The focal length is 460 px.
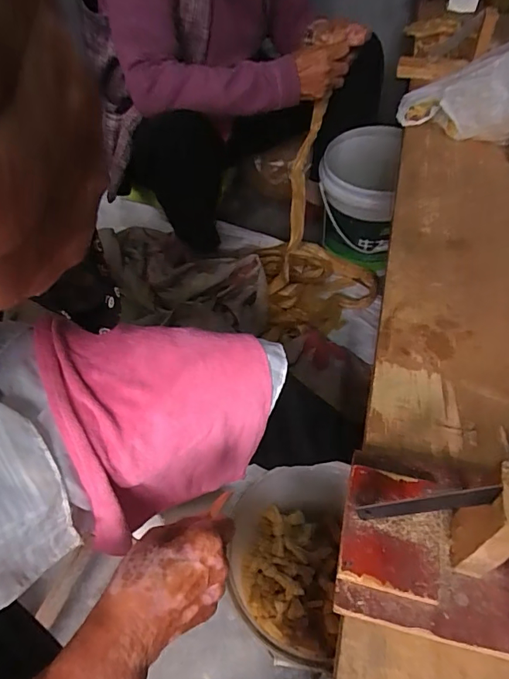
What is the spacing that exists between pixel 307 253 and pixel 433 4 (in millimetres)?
631

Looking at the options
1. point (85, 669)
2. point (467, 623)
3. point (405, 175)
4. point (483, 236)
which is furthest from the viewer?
point (405, 175)

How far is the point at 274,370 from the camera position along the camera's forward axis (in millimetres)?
486

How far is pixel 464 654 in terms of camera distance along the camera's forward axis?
281mm

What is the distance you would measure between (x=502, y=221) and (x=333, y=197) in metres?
0.53

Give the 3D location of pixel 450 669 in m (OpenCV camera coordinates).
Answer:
(0.121, 0.206, 0.276)

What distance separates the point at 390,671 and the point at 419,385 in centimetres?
22.7

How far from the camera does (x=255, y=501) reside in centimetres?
64.8

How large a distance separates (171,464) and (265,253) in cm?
87.3

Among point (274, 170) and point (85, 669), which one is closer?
point (85, 669)

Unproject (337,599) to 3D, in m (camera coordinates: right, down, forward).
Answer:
(0.055, 0.174, 0.294)

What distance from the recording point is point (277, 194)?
144.2cm

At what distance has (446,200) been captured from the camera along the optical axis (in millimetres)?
595

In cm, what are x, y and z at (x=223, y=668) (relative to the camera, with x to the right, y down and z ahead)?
(-4.8, 49.8, 65.9)

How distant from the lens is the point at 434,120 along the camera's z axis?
28.23 inches

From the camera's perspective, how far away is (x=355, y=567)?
0.30 m

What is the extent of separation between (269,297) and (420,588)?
816mm

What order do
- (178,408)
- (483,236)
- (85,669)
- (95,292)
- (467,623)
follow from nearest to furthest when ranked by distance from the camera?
(85,669) → (467,623) → (95,292) → (178,408) → (483,236)

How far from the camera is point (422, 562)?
29.5 centimetres

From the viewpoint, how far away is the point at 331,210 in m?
1.10

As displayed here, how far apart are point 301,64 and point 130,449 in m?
0.70

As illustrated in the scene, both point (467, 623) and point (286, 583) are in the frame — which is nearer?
point (467, 623)

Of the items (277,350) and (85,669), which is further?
(277,350)
